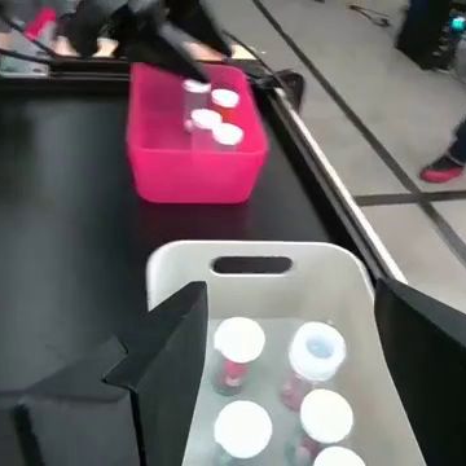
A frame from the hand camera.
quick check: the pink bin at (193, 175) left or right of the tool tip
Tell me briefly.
left
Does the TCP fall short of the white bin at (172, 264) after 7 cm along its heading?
Yes.
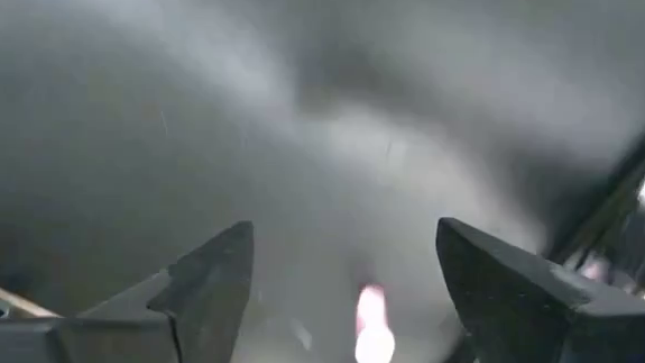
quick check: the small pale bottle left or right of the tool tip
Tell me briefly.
right
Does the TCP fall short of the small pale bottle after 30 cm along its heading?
No.
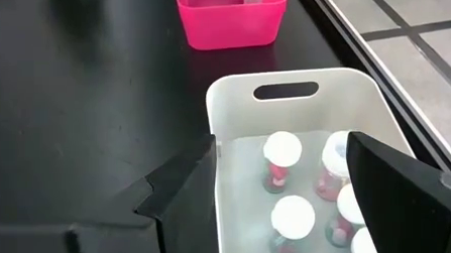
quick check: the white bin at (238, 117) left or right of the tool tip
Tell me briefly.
left
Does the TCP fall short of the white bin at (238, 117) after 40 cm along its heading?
No.
